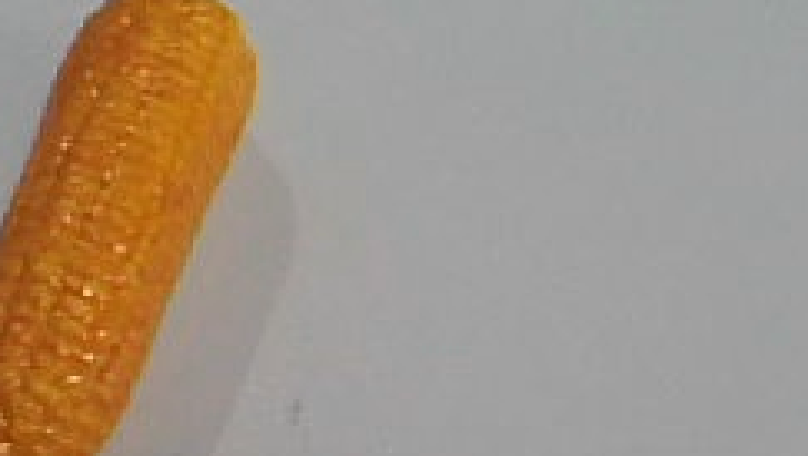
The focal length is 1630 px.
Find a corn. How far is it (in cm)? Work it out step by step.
Position in the image: (157, 81)
Endpoints: (0, 227), (167, 294)
Size in the image = √((167 − 0)² + (294 − 227)²) = 180 px
True size ≈ 3.8 cm
Distance = focal length × true size / size in the image = 1630 × 3.8 / 180 = 34.4 cm
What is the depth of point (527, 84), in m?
0.437
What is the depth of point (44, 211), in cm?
35.1
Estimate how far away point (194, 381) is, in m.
0.380
